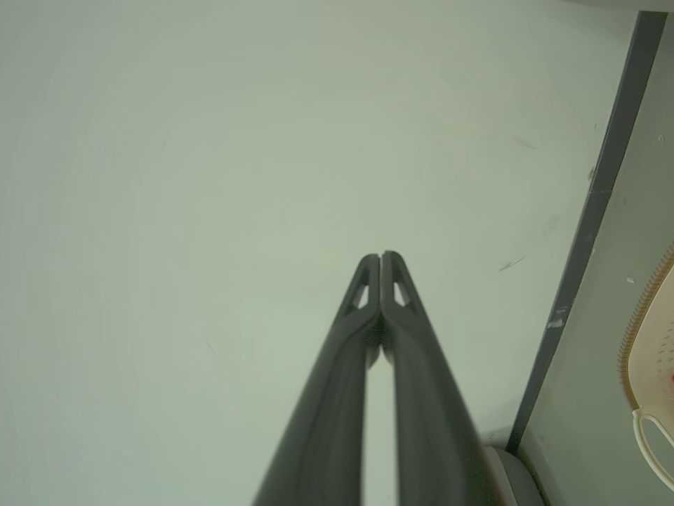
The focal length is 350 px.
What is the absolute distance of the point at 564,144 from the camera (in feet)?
1.675

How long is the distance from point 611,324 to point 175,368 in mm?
892

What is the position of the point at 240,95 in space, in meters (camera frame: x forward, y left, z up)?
(0.460, 0.124, 0.205)

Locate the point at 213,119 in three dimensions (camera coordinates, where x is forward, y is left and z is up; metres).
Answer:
(0.475, 0.163, 0.179)

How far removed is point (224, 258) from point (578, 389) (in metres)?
0.805

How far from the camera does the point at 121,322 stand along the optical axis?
686 millimetres

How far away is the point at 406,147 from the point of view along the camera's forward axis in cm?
50.9

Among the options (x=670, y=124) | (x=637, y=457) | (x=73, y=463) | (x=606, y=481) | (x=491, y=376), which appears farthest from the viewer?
(x=73, y=463)

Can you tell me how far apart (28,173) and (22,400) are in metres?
0.624

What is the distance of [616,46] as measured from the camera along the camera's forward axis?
0.426 m

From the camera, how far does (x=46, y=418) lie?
873 millimetres

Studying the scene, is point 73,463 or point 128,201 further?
point 73,463

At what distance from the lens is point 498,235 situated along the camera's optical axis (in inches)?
24.13

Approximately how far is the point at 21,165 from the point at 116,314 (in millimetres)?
299

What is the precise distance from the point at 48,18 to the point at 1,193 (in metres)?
0.266

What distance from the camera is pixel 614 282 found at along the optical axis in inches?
22.96

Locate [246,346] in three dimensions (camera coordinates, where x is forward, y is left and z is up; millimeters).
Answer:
(757, 189, -198)

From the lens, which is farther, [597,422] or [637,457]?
[597,422]

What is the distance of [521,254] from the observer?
25.29 inches

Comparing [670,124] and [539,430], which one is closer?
[670,124]

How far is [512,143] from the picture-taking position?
1.665 feet

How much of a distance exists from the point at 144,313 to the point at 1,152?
330 millimetres

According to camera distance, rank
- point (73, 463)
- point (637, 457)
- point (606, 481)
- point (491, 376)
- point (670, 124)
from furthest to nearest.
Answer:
point (73, 463) → point (491, 376) → point (606, 481) → point (637, 457) → point (670, 124)
